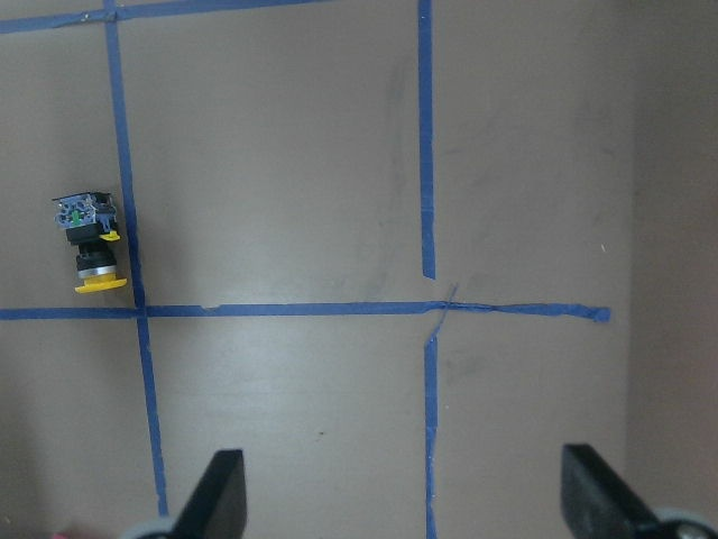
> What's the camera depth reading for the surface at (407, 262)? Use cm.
40.6 centimetres
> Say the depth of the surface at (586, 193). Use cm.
38.0 centimetres
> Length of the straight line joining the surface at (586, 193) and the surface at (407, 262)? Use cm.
13.9 centimetres
